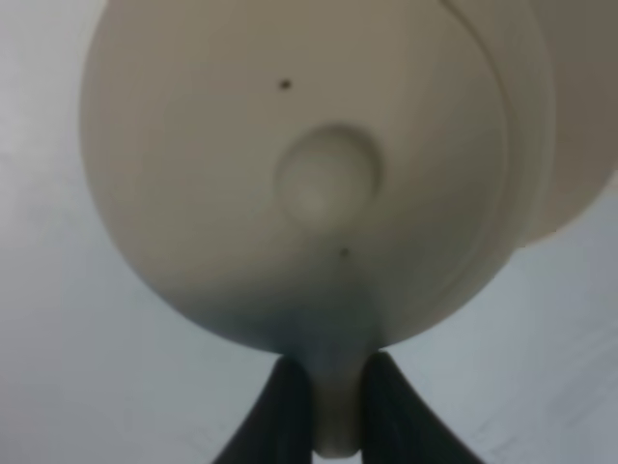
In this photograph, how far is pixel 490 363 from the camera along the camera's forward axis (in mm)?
283

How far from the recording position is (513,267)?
26.6 cm

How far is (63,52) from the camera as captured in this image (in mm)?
204

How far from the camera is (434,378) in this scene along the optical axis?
0.919ft

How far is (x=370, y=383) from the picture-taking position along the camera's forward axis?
10.2cm

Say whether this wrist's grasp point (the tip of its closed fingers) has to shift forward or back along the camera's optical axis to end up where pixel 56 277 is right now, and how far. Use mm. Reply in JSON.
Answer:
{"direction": "forward", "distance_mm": 110}

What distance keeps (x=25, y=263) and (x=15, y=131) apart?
5.0 centimetres

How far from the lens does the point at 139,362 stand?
0.815ft

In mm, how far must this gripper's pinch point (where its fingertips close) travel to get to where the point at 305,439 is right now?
24

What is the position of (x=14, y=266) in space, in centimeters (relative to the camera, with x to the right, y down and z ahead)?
(-11.3, 1.3, 22.6)

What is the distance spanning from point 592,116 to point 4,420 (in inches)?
10.74

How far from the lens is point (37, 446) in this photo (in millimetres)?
252

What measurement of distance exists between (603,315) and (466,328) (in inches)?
2.72

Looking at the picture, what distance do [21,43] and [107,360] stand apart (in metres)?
0.126

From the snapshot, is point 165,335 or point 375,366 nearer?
point 375,366

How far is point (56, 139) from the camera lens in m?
0.213

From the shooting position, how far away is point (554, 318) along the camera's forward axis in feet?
0.919

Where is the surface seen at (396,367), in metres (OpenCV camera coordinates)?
(0.015, 0.024, 0.106)

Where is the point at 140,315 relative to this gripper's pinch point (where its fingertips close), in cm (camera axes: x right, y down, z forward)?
(-7.2, 0.4, 12.1)

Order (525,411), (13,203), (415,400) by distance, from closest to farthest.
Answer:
(415,400), (13,203), (525,411)

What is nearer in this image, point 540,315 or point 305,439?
point 305,439

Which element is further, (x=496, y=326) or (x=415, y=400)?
(x=496, y=326)

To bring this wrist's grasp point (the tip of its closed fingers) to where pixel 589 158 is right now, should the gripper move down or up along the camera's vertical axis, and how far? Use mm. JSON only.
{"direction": "up", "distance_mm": 61}

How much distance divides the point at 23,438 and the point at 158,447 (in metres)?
0.056

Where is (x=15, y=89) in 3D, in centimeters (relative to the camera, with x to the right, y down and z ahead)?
(-10.2, -5.0, 20.6)

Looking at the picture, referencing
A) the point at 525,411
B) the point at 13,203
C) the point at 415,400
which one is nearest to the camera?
the point at 415,400

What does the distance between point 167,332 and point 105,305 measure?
0.027 metres
